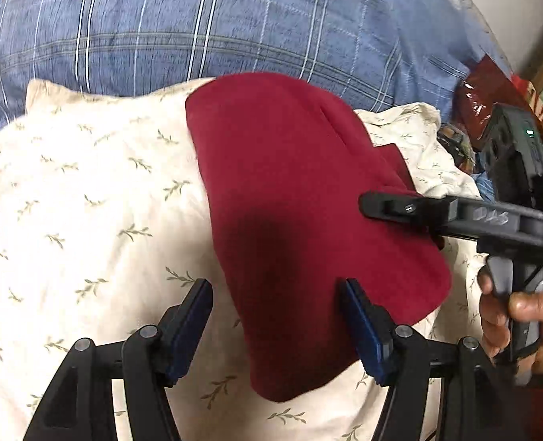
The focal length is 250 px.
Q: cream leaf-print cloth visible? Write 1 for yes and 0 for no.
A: 1
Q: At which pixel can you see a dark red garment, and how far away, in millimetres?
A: (296, 213), 141mm
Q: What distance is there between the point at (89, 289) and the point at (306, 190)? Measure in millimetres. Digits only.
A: 154
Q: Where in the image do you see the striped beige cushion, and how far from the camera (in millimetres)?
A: no striped beige cushion in view
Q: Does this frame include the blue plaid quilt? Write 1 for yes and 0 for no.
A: 1
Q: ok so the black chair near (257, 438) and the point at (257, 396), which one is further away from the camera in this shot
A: not in view
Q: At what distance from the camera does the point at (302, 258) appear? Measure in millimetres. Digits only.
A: 131
